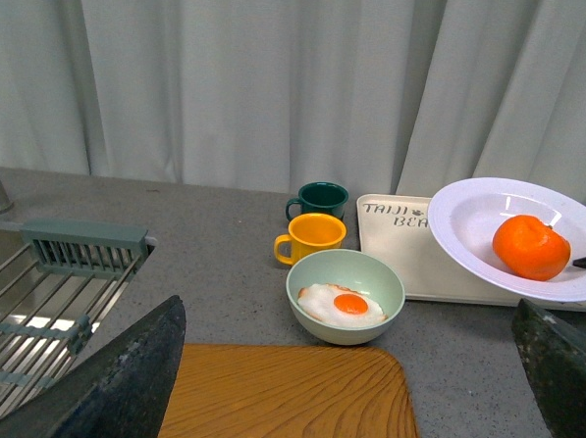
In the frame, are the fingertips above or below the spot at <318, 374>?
In the frame, the fingertips are above the spot at <318, 374>.

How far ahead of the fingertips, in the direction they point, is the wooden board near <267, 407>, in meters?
Looks like 0.154 meters.

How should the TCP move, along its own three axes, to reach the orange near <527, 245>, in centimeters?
Move the gripper 23.8 centimeters to the right, 16.0 centimeters down and 30.0 centimeters forward.

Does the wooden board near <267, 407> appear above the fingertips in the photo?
No.

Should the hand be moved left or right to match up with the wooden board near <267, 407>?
Going by the photo, left.

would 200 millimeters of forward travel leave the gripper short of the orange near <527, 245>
yes

